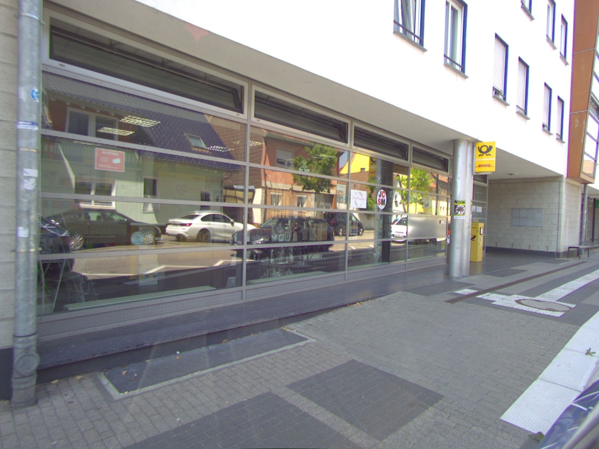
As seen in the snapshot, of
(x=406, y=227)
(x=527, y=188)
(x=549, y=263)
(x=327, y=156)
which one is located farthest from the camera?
(x=527, y=188)

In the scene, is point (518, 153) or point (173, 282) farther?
point (518, 153)

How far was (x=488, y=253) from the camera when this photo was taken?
48.2 ft

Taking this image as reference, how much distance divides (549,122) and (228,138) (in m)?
11.0

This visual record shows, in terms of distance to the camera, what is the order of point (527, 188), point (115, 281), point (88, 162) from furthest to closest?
point (527, 188), point (88, 162), point (115, 281)

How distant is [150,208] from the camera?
10866 millimetres

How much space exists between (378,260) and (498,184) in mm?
9822

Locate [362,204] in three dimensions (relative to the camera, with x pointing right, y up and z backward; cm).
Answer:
(125, 38, -741)

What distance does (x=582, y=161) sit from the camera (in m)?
14.2

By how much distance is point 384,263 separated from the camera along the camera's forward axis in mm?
8494

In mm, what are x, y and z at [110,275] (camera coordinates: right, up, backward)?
(-3861, -998, -7427)

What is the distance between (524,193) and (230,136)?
509 inches

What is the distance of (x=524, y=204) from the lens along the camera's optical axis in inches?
603

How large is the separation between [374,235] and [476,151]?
297 cm

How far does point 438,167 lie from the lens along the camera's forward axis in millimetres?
10182

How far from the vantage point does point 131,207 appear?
872 centimetres

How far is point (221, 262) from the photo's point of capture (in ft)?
18.6

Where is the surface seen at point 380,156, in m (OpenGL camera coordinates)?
(1.70, 1.38, -7.86)

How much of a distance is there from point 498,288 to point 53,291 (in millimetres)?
8788

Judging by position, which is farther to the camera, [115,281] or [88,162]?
[88,162]

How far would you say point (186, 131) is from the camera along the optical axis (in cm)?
745

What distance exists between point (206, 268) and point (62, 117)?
433 centimetres

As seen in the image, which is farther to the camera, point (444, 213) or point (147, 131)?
point (444, 213)
